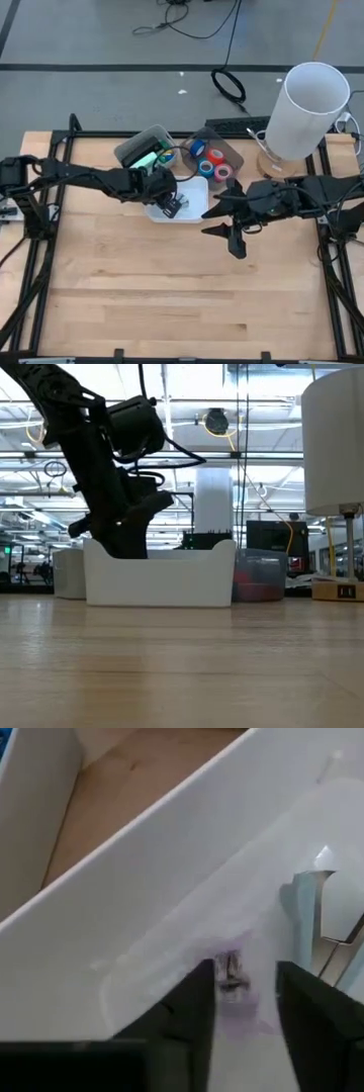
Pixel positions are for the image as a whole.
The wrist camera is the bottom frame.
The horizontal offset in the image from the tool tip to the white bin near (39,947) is 6 cm left.
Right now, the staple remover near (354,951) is 5 cm from the gripper tips.
